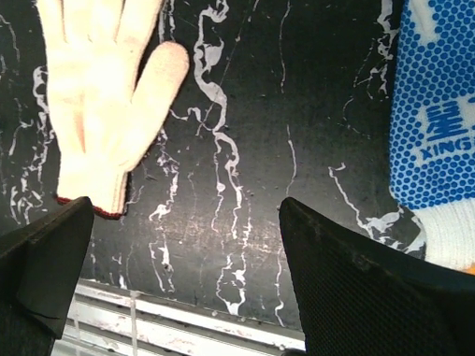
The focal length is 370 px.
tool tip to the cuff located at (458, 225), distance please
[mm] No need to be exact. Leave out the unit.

165

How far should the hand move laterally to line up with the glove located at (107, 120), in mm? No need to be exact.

left 68

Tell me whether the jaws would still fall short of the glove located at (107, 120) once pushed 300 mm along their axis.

Nope.

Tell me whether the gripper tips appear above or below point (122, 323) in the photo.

Above.

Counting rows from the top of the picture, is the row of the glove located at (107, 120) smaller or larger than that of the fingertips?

Smaller.

